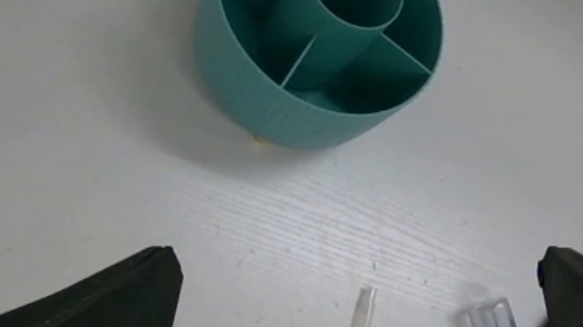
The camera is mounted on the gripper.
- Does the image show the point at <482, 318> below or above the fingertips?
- In the image, the point at <482, 318> is below the fingertips.
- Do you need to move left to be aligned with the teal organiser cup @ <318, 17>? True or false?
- true
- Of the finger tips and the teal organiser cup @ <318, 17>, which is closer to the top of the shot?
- The teal organiser cup @ <318, 17> is nearer the top of the shot than the finger tips.
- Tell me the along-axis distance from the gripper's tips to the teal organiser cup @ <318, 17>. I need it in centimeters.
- Close to 20.8 cm.
